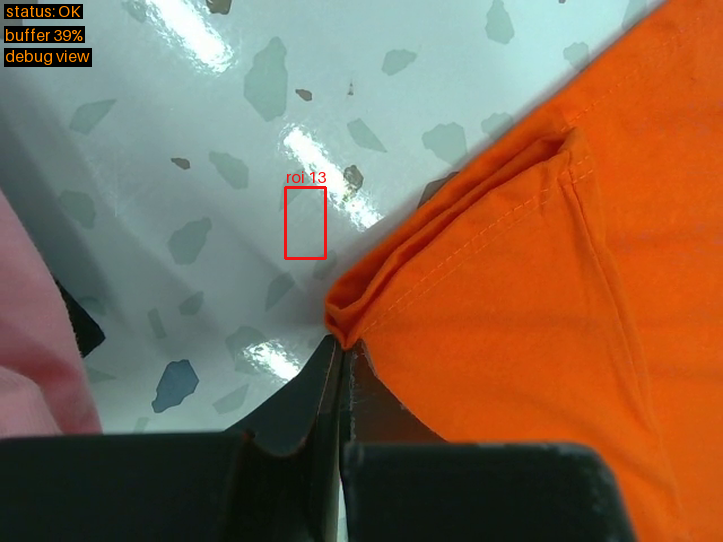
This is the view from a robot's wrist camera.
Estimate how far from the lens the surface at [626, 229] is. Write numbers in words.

Eighteen centimetres.

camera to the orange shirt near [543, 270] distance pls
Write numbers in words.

Seventeen centimetres.

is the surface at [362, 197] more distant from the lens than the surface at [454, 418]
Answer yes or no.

No.

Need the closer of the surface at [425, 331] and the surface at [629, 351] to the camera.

The surface at [425, 331].

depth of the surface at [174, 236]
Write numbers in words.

Fourteen centimetres.

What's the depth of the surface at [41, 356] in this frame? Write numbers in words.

Ten centimetres.

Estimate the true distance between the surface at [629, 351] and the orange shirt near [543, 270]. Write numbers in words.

Seven centimetres.

